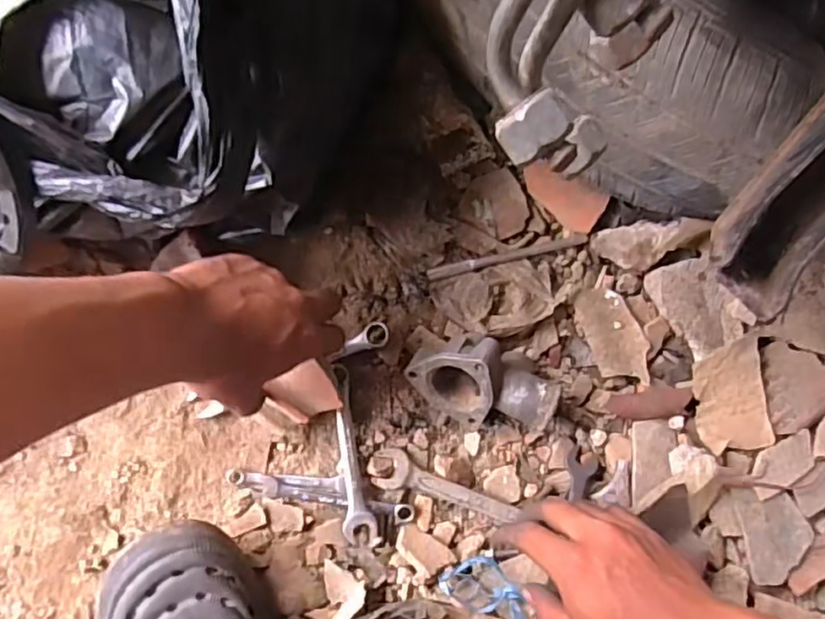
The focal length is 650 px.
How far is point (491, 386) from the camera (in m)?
0.492
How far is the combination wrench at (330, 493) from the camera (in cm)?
52.8
